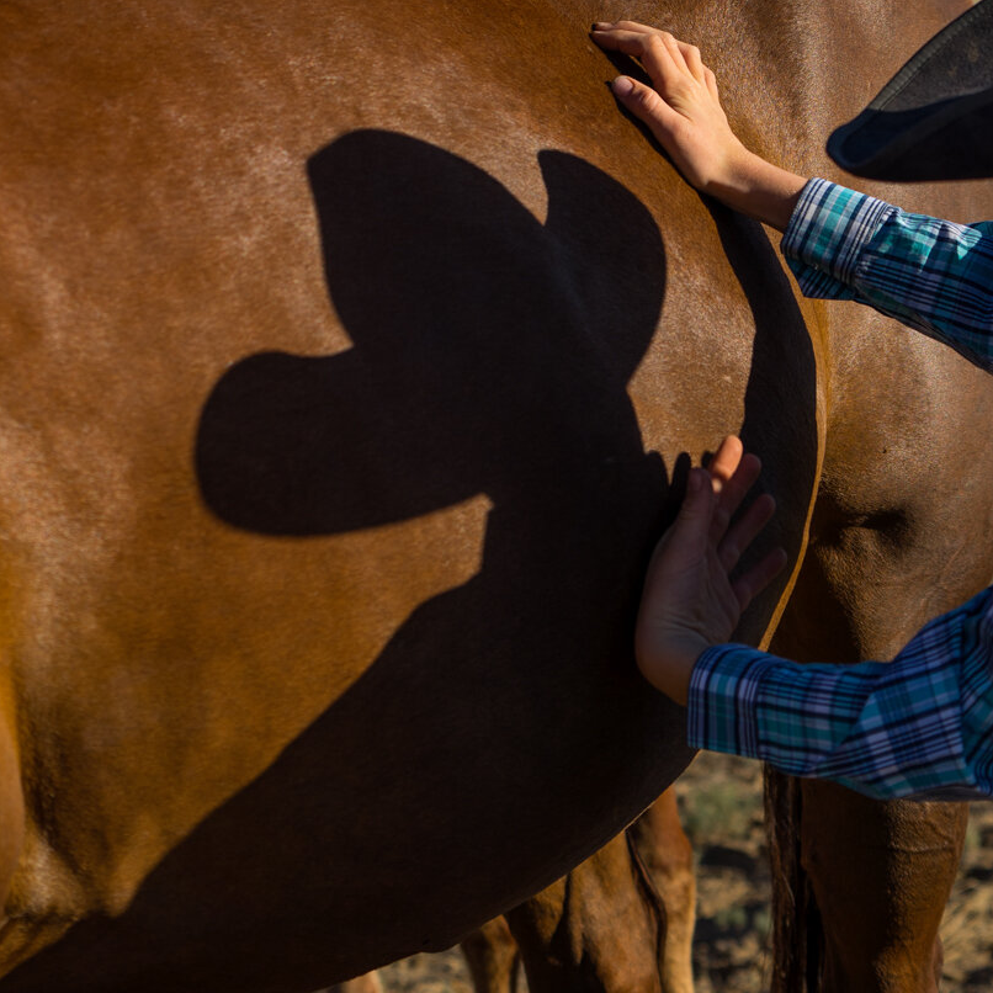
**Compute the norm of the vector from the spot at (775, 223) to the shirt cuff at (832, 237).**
~4 cm

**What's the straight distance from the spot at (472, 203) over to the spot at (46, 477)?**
~29 cm

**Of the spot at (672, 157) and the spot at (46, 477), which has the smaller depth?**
the spot at (46, 477)

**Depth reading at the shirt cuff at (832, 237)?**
~143 cm

